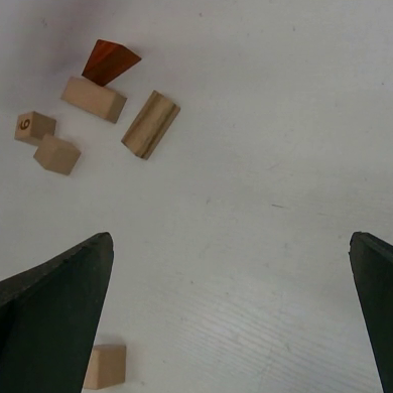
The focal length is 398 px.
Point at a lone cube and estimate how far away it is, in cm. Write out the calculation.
Position in the image: (107, 368)
Opposite edges: (104, 344), (104, 388)
Span in the image = 388 - 344 = 44 px
Actual span ≈ 3.4 cm
Distance from the camera = focal length * actual span / span in the image = 398 * 3.4 / 44 = 30.8 cm
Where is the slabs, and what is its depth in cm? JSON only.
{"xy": [93, 98], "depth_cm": 41.4}
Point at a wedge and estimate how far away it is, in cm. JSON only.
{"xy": [110, 61], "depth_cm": 40.2}
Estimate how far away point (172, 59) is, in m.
0.39
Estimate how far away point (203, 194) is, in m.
0.33
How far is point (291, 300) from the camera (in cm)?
27.3
